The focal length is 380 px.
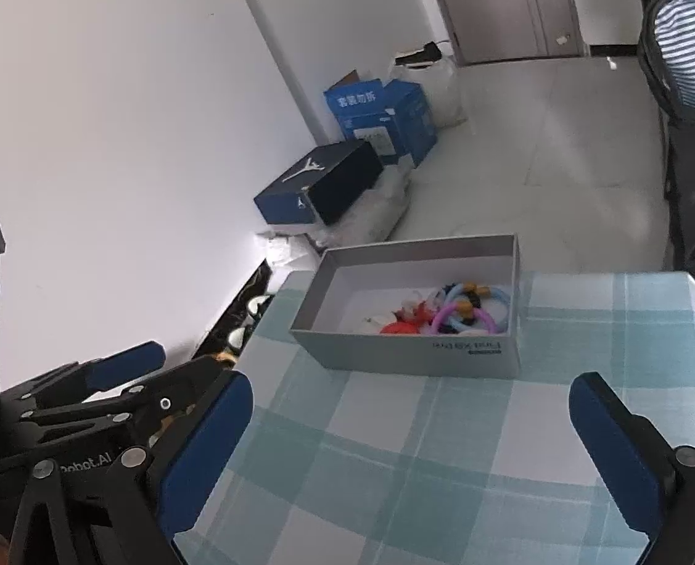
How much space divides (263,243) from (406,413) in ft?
3.25

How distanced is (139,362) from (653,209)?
111.6cm

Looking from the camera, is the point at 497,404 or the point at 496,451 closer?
the point at 496,451

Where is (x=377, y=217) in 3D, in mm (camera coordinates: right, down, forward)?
(84, -188, 1089)

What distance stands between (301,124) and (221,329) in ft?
2.48

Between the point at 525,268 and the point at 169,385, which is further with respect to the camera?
the point at 525,268

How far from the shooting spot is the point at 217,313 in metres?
1.12

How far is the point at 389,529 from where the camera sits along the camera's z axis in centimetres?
22.8

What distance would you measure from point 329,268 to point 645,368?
0.29 meters

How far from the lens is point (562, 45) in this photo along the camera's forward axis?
165.4cm

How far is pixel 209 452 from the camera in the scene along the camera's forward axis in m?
0.08

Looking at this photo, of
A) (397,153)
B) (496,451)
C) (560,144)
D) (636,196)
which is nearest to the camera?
(496,451)

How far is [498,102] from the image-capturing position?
60.33 inches

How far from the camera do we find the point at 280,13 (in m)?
1.12

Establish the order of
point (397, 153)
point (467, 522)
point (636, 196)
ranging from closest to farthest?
point (467, 522), point (636, 196), point (397, 153)

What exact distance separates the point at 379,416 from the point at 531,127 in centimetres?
139.9

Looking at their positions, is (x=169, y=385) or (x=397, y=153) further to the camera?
(x=397, y=153)

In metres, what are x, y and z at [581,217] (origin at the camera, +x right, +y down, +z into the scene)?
(0.624, -0.173, 0.868)

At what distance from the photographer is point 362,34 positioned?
1.48 metres

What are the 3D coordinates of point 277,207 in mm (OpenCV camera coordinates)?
(-215, -222, 1122)

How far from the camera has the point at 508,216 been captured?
100.1cm

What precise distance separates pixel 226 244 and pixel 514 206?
0.87 metres

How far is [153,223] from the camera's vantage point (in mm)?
935
